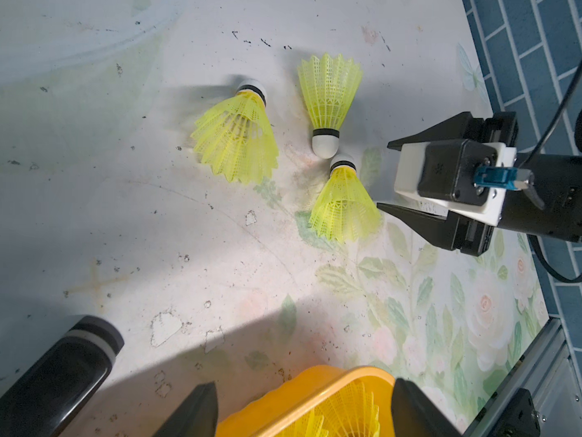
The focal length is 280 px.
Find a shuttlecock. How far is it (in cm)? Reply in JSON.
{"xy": [237, 147], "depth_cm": 22.4}
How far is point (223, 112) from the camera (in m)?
0.20
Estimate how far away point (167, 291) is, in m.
0.19
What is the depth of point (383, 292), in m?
0.30
